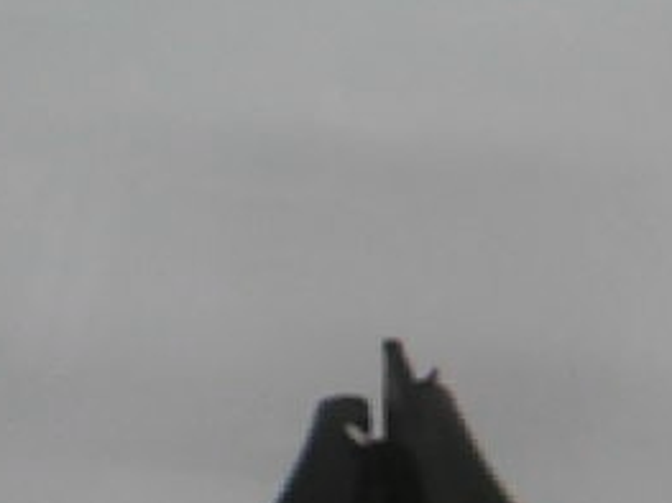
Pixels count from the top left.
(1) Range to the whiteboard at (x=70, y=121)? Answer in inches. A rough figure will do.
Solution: 14 inches
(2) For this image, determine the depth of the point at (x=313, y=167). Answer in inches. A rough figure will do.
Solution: 14 inches
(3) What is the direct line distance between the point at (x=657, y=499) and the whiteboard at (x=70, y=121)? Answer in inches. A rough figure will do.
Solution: 8 inches
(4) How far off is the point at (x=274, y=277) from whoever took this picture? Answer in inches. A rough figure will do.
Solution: 14 inches
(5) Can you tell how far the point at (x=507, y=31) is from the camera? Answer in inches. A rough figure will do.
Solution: 13 inches
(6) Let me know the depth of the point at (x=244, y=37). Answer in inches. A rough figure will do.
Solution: 14 inches
